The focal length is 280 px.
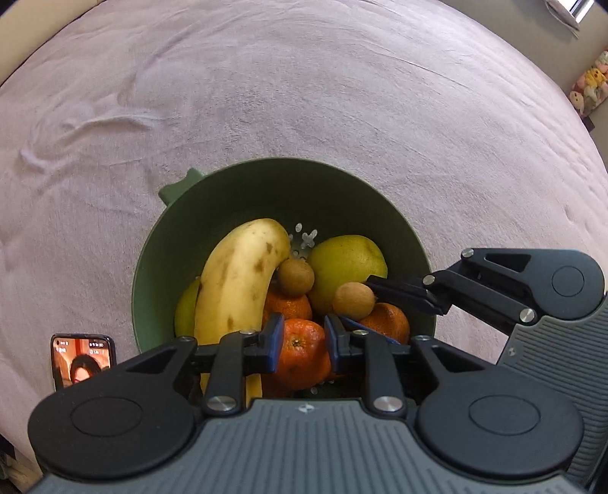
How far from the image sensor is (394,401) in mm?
62

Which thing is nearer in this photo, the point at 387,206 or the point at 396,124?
the point at 387,206

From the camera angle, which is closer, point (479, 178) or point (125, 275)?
point (125, 275)

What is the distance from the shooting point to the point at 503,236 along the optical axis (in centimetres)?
31.2

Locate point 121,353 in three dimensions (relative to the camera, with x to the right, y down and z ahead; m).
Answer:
(-0.154, 0.082, 0.190)

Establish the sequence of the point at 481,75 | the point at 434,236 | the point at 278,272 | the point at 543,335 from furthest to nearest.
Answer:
1. the point at 481,75
2. the point at 434,236
3. the point at 278,272
4. the point at 543,335

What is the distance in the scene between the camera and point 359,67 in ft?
1.245

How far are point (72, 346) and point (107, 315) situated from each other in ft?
0.155

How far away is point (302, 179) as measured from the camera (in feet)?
0.666

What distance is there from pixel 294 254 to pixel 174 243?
0.106m

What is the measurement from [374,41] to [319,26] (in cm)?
11.3

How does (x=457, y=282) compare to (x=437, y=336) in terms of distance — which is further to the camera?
(x=437, y=336)

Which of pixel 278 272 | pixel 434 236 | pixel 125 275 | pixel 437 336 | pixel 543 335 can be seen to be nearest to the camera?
pixel 543 335

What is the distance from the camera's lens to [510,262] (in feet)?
0.395

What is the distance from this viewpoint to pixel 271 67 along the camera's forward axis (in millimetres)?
340

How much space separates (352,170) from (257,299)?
0.200 m

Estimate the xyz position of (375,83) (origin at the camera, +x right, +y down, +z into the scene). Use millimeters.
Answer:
(106, -262, 370)

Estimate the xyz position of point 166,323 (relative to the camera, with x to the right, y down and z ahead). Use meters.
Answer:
(-0.092, 0.046, 0.167)

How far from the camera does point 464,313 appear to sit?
0.866ft

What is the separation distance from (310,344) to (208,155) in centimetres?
21.3

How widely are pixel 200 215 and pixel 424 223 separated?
22.6 centimetres

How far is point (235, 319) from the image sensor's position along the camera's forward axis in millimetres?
133

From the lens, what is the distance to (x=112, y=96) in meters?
0.276
